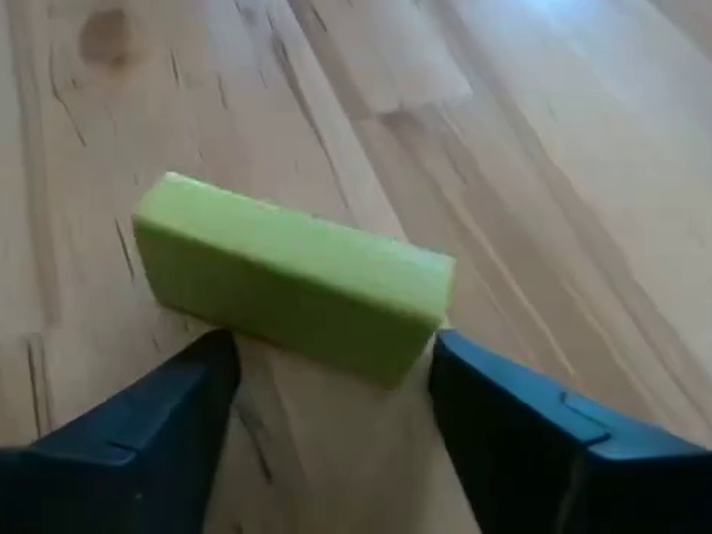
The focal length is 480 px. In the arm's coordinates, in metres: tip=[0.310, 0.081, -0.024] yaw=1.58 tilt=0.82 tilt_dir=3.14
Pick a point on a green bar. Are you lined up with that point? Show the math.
Green bar: pixel (294, 279)
Where the gripper would land, going straight down: (334, 350)
Error right in the picture: about -0.010 m
Error up in the picture: about 0.001 m
Picture right, in the arm's axes = (cos(yaw), sin(yaw)) = (cos(1.58), sin(1.58)) = (-0.009, 1.000)
Picture up, in the arm's axes = (-sin(yaw), cos(yaw)) = (-1.000, -0.009)
Move = error right * picture right + error up * picture up = -0.010 * (-0.009, 1.000) + 0.001 * (-1.000, -0.009) = (-0.001, -0.010) m
Goal = tip + move = (0.310, 0.081) + (-0.001, -0.010) = (0.309, 0.071) m
Length of the move = sqrt((-0.001)^2 + (-0.010)^2) = 0.010 m
Lined up (within 0.02 m)? 0.010 < 0.02, so yes
